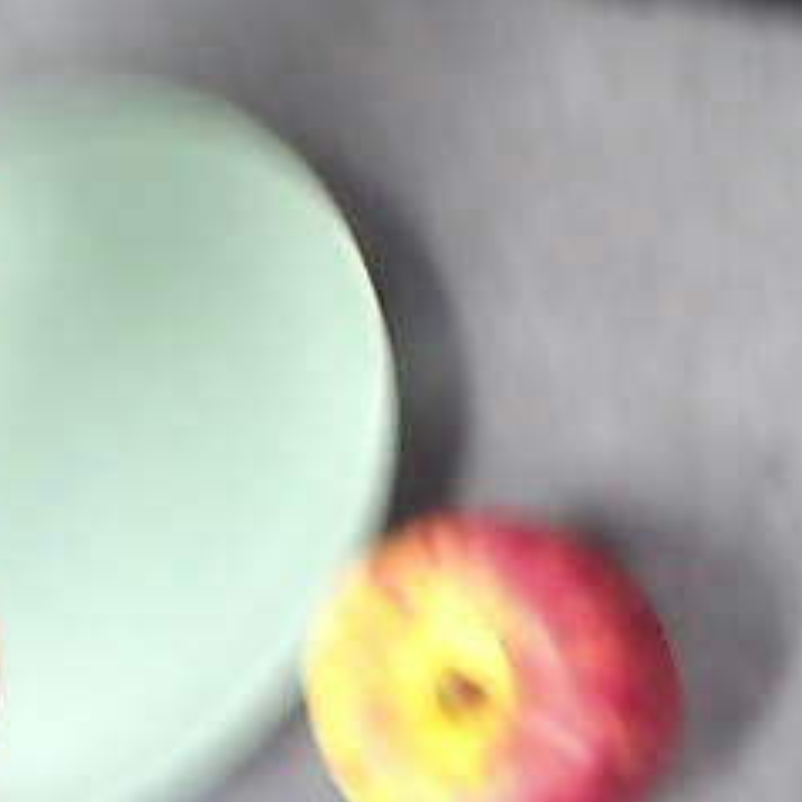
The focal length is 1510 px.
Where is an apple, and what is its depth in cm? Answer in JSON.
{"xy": [490, 692], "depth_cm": 28.2}
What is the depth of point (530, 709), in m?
0.28
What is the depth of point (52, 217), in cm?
43.6
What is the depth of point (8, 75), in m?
0.46
